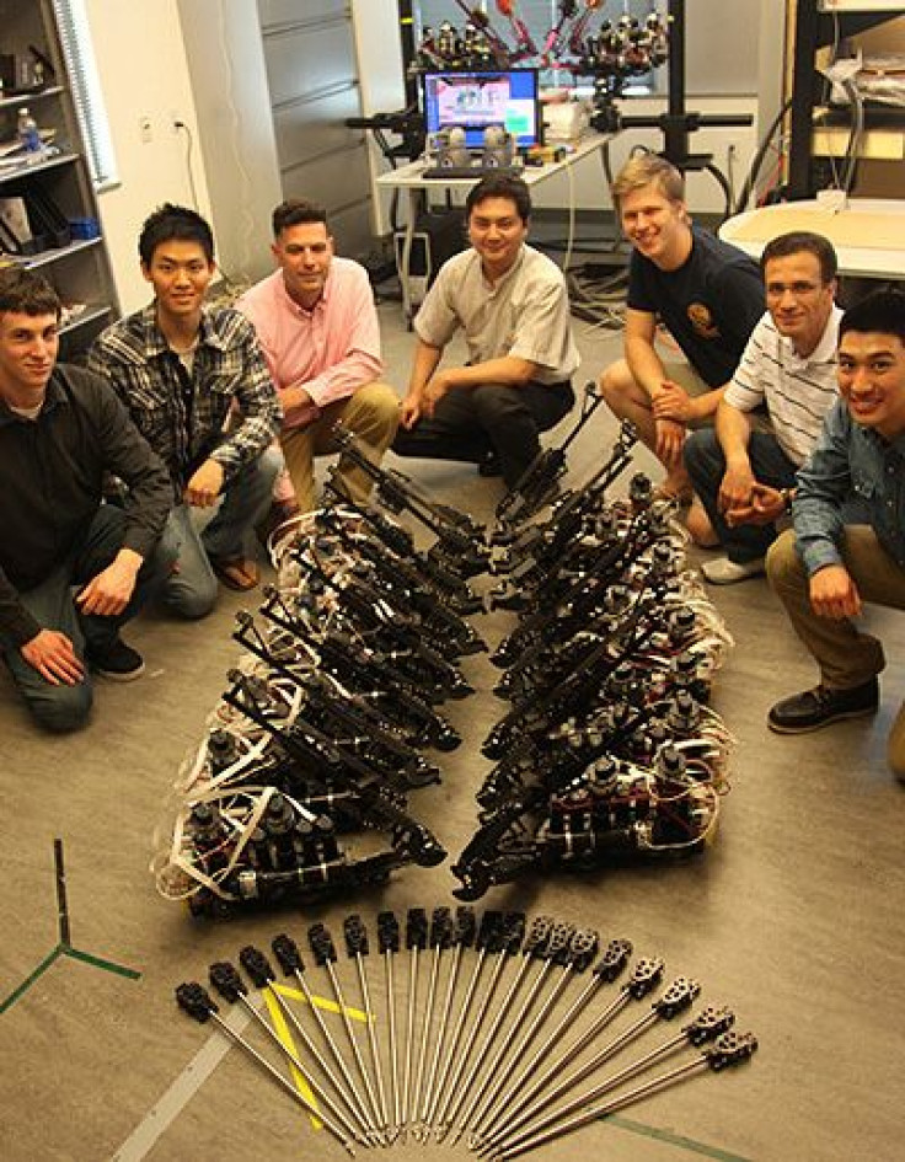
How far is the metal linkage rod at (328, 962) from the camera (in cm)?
215.6
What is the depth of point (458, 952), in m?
2.106
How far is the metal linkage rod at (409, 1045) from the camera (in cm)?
216.6
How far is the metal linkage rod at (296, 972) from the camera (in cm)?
206.1
